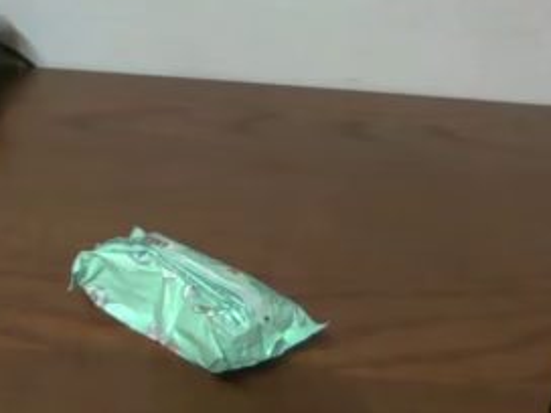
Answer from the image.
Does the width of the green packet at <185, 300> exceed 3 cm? yep
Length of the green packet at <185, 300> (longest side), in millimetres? around 108 mm
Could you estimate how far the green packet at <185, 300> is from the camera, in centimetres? Depth: 30.7 cm.
